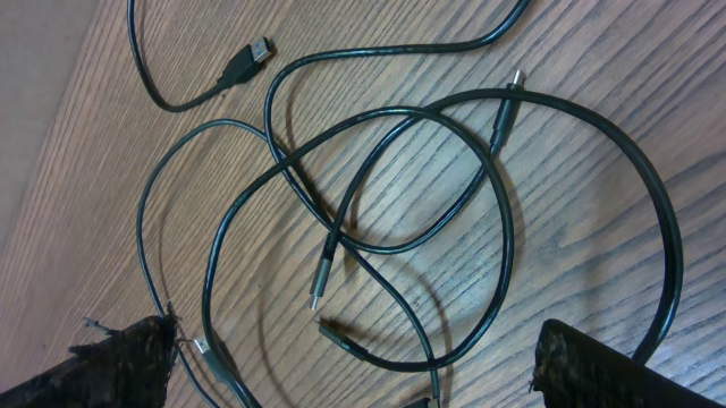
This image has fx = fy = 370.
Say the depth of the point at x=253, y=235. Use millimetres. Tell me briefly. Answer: About 259 millimeters.
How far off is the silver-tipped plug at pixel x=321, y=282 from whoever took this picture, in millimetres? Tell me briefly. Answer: Estimated at 221 millimeters.
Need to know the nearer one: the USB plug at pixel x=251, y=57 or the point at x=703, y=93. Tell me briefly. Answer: The point at x=703, y=93 is the nearer one.
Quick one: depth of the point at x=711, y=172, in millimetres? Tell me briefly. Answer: 152 millimeters, roughly.
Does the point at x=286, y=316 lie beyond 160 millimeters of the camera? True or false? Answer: true
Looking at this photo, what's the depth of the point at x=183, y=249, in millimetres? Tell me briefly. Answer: About 291 millimeters from the camera.
